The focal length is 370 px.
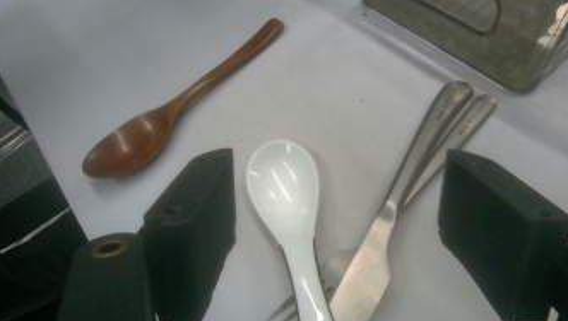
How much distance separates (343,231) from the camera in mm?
212

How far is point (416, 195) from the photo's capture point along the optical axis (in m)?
0.212

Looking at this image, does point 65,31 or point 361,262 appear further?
point 65,31

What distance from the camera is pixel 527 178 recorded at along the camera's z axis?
0.669ft

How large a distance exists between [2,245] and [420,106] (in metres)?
0.413

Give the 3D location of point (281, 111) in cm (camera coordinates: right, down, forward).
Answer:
(-0.1, -3.5, 26.2)

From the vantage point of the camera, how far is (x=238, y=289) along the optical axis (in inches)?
8.24

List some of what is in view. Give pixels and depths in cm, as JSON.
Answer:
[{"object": "fork", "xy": [464, 118], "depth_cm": 22.6}, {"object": "white spoon", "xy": [288, 192], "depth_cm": 21.9}, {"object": "steel knife", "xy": [382, 246], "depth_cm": 19.0}]

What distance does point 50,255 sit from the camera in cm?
30.2

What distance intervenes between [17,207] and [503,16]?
48.0 centimetres

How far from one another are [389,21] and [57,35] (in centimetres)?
30.6

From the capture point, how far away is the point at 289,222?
206 millimetres

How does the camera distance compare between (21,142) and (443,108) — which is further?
(21,142)

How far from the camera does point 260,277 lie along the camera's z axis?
210 mm

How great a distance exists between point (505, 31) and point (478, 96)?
4.4 centimetres

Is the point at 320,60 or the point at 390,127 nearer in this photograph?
the point at 390,127

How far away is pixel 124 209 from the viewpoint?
0.251 meters

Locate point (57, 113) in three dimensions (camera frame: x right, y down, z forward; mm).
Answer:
(-182, -38, 307)
